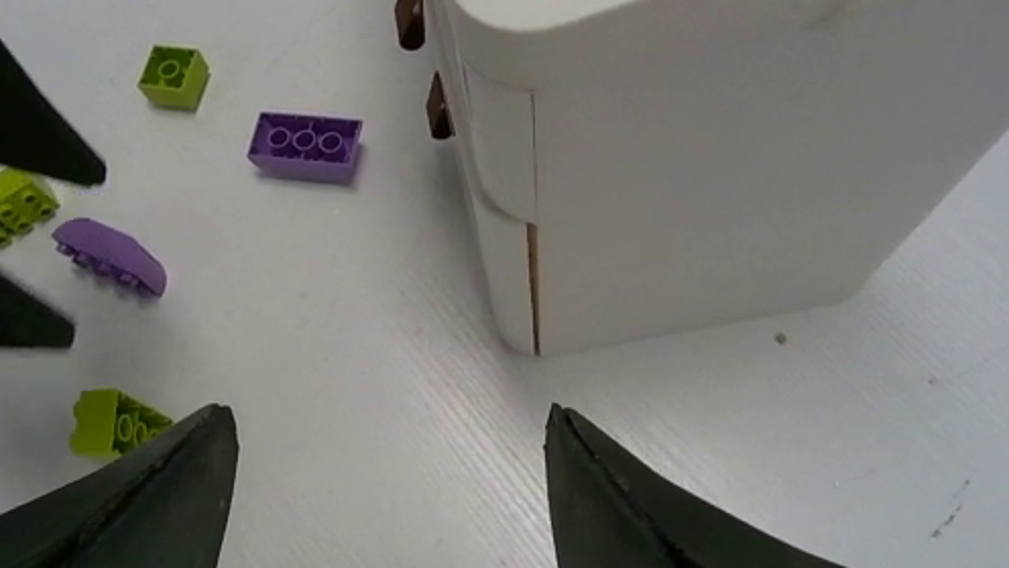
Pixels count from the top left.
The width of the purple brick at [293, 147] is 0.038 m.
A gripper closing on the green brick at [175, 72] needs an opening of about 0.040 m.
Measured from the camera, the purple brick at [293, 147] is 0.469 m away.
